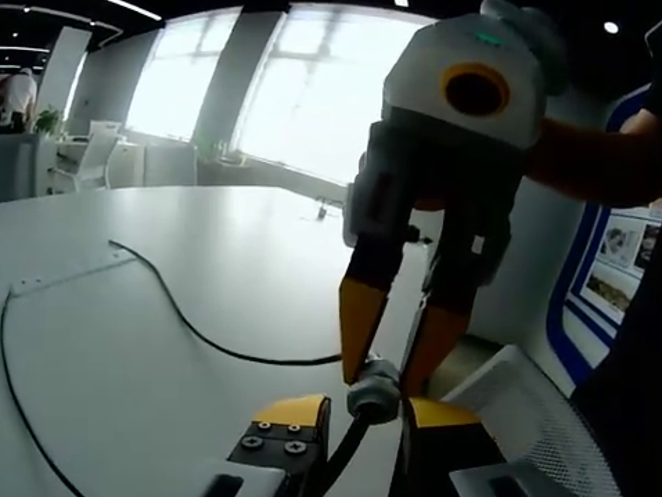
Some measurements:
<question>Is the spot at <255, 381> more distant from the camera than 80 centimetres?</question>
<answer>No.</answer>
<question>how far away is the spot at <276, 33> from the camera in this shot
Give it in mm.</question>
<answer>About 2638 millimetres.</answer>
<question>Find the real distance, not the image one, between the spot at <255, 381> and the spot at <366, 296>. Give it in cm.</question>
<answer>About 27.4 centimetres.</answer>
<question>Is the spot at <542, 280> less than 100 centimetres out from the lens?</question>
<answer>No.</answer>
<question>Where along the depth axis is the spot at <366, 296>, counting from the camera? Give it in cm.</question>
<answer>About 13.0 centimetres.</answer>
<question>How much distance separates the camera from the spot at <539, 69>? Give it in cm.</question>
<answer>About 7.9 centimetres.</answer>
